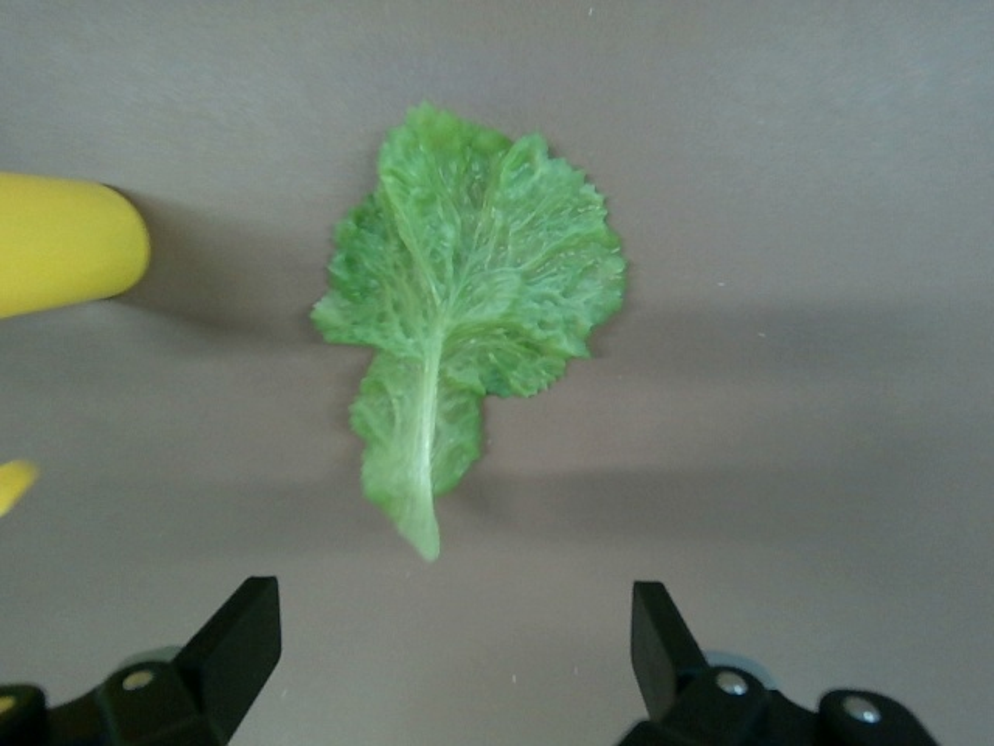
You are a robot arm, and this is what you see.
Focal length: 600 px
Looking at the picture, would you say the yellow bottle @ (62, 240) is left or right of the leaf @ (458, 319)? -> Left.
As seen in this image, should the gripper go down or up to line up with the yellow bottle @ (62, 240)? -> Up.
